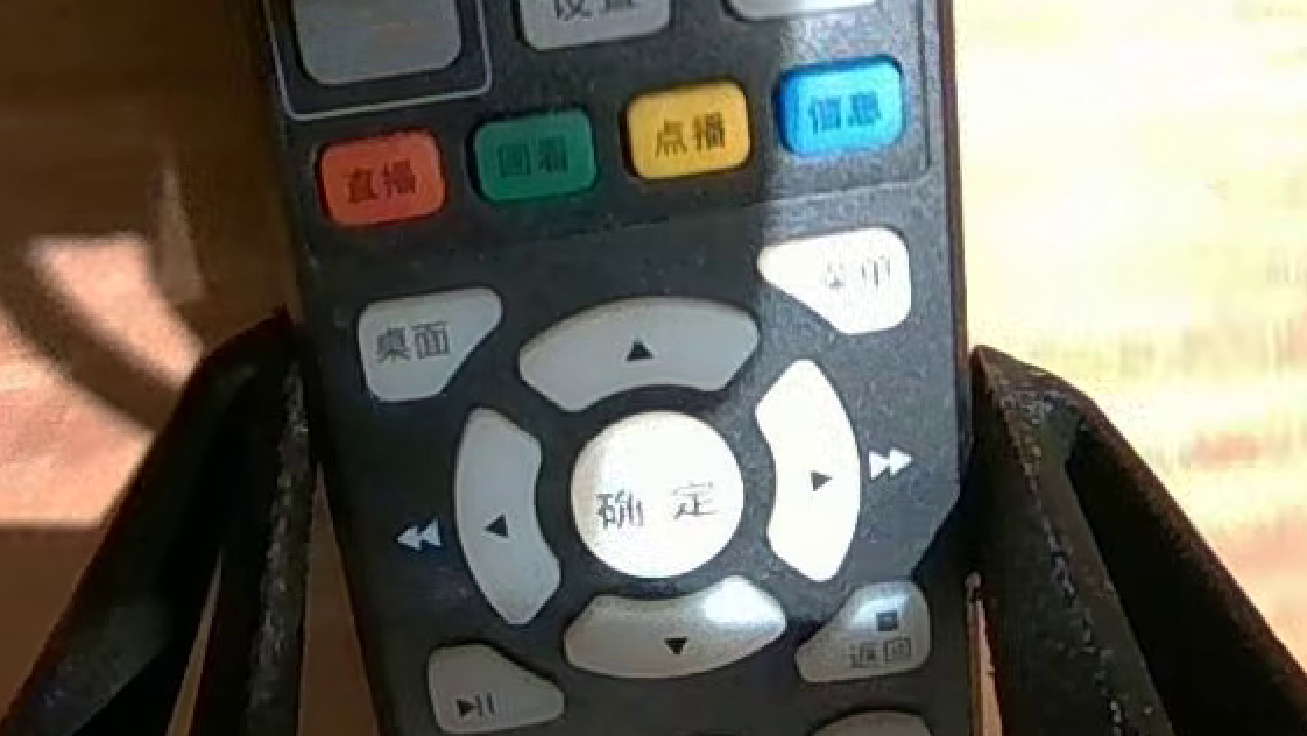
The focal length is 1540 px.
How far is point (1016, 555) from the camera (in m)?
0.114
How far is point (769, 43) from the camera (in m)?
0.113
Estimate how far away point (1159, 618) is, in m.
0.106
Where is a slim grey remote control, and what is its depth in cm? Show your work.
Pixel: (662, 159)
Opposite edges: (351, 574), (954, 544)
Size in the image = √((954 − 351)² + (574 − 544)²) = 604 px
True size ≈ 4.9 cm
Distance from the camera = focal length × true size / size in the image = 1540 × 4.9 / 604 = 12.5 cm
